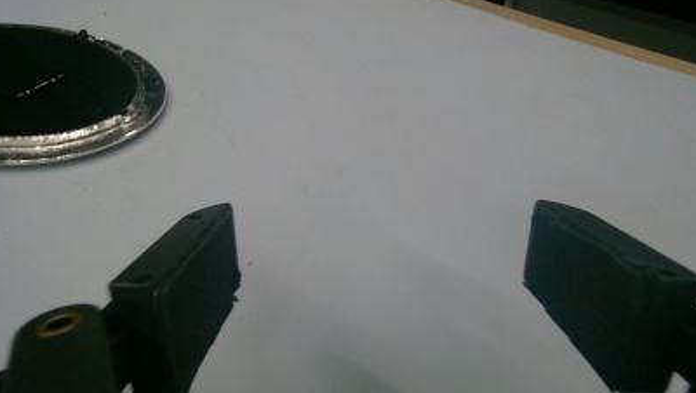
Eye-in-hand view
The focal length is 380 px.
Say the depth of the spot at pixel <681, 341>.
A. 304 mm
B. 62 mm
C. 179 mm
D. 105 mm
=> B.
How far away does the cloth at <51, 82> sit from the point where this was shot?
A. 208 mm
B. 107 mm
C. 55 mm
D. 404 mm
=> A.
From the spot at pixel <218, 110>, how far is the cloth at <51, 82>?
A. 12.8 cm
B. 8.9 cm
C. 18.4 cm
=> B.
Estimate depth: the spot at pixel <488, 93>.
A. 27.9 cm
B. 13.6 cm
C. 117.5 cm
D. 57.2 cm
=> A.
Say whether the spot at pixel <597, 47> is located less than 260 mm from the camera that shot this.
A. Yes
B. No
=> B.
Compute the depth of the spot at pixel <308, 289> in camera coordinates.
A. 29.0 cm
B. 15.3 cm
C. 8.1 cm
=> B.
